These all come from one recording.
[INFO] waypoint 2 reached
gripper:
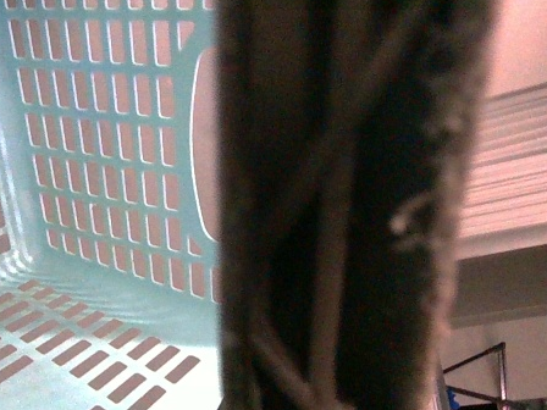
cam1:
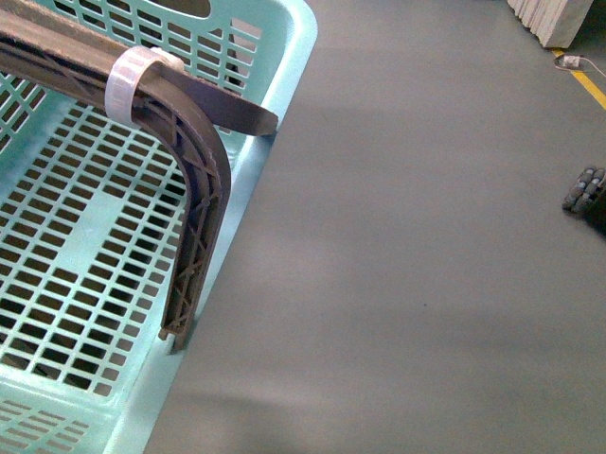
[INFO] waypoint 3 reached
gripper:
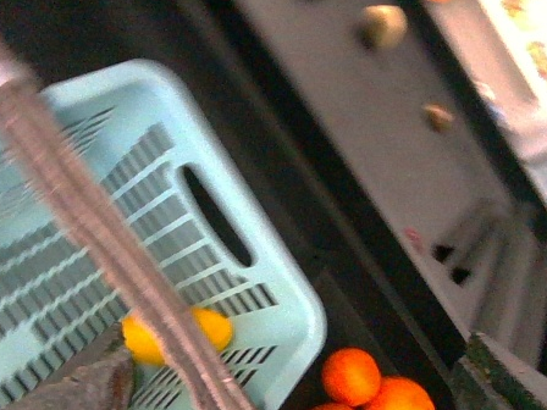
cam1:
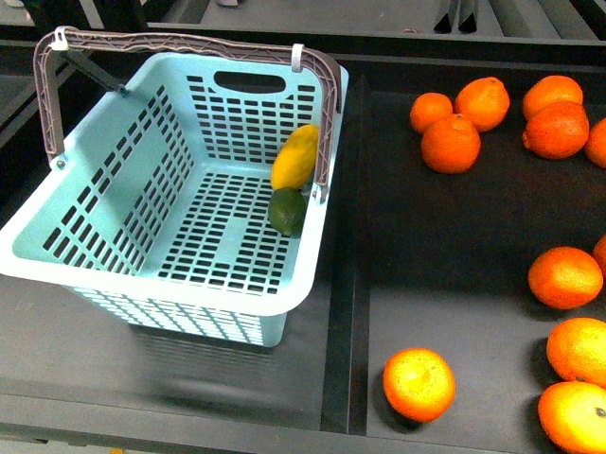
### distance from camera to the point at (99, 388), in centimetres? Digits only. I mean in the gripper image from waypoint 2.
25.4

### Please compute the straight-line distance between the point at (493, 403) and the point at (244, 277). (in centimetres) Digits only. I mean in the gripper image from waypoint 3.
37.4

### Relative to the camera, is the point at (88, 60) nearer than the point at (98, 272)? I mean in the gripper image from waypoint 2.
yes

